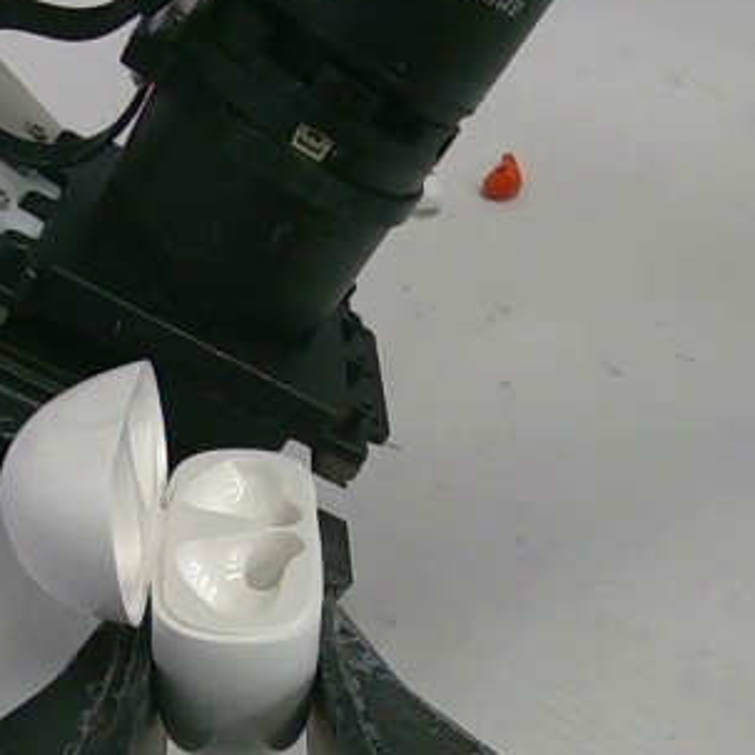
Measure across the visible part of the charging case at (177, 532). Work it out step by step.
Real size ≈ 4.8 cm
Opposite edges: (59, 397), (310, 684)
Apparent size = √((310 - 59)² + (684 - 397)²) = 381 px
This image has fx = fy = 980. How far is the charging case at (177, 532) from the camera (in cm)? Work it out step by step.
Distance = focal length · real size / apparent size = 980 · 4.8 / 381 = 12.3 cm
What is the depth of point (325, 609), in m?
0.137
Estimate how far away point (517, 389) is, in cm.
36.0
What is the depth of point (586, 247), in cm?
41.2
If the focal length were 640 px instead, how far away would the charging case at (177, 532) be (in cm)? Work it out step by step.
Distance = focal length · real size / apparent size = 640 · 4.8 / 381 = 8.1 cm
